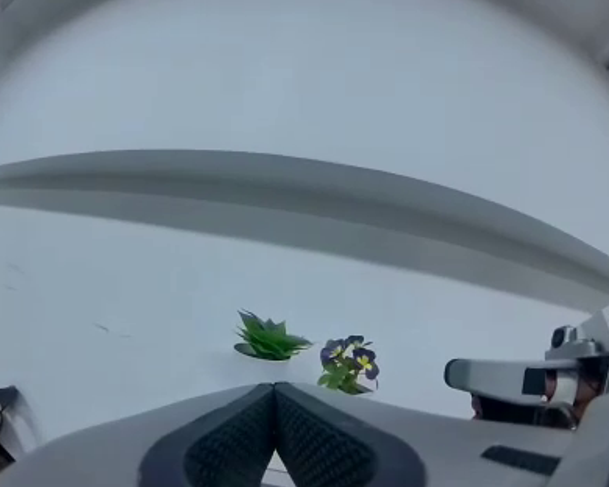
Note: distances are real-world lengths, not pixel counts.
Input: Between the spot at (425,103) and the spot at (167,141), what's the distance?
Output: 61 cm
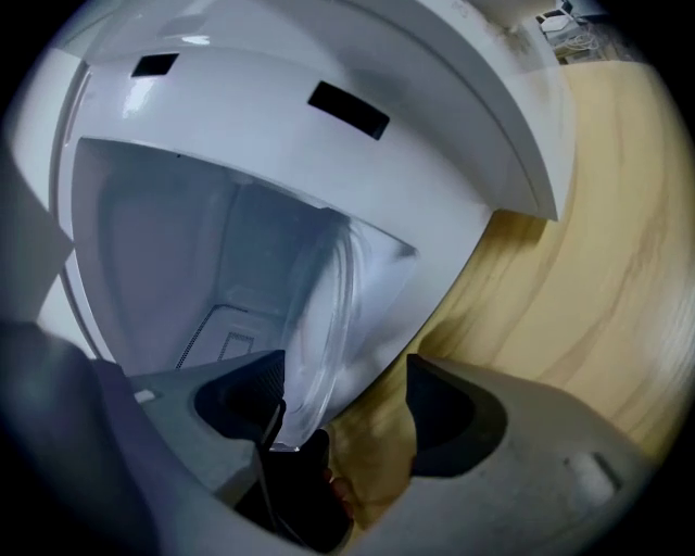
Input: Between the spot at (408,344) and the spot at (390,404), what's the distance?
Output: 5 cm
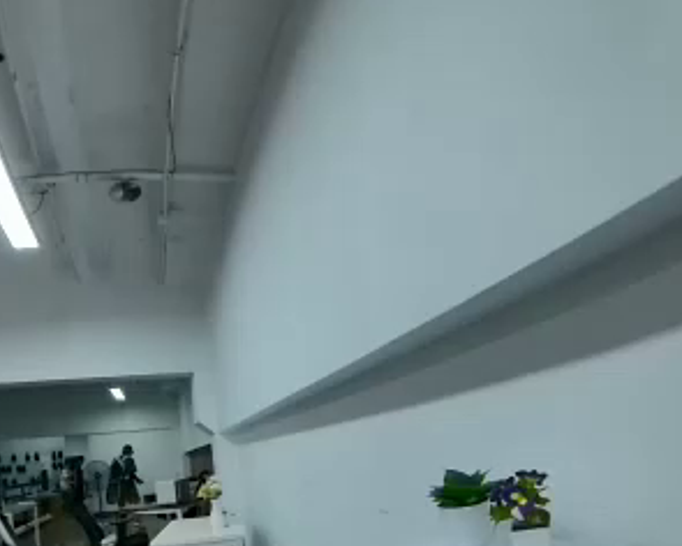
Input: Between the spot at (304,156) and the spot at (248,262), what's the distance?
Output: 85 cm
